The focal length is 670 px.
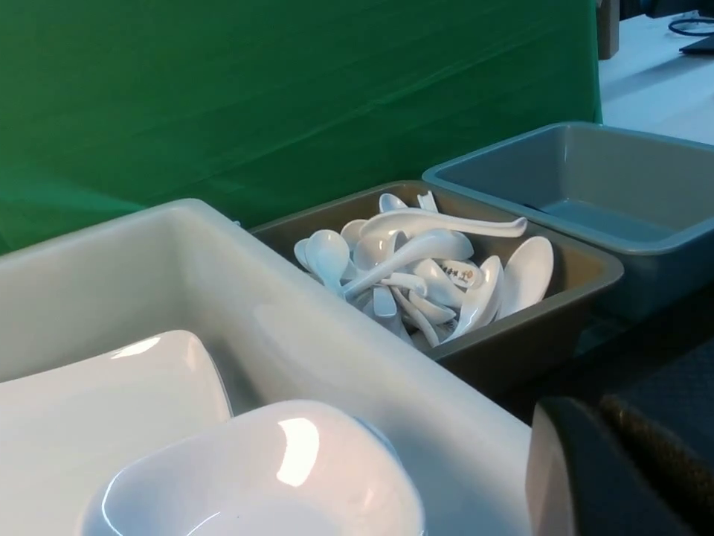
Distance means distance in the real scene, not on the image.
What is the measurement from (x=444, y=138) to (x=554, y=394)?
35.9 cm

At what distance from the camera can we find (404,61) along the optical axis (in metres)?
0.71

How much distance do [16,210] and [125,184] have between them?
3.64 inches

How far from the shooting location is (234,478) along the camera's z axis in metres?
0.29

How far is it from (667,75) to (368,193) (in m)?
0.86

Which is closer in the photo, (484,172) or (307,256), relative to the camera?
(307,256)

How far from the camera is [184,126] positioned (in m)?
0.61

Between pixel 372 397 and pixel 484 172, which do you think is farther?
pixel 484 172

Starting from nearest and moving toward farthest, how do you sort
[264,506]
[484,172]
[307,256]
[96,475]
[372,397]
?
[264,506]
[372,397]
[96,475]
[307,256]
[484,172]

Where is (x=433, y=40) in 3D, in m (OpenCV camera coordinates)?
(0.081, -0.242, 0.724)

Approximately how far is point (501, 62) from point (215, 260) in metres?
0.43

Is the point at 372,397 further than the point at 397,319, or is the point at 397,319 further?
the point at 397,319

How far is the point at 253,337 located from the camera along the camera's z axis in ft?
1.67

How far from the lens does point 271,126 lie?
2.156ft

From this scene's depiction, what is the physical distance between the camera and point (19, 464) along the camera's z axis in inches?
18.78

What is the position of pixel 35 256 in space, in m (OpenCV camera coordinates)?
(-0.268, -0.010, 0.549)

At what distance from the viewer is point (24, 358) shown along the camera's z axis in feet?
1.84

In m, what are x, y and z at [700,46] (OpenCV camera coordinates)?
(0.697, -0.450, 1.415)

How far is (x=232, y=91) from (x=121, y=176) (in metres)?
0.13

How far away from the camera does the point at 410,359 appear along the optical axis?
0.34 m

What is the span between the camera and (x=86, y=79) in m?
0.55

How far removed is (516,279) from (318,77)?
0.28 meters

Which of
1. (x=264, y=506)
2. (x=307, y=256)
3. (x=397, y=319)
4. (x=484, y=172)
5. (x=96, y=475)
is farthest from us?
(x=484, y=172)
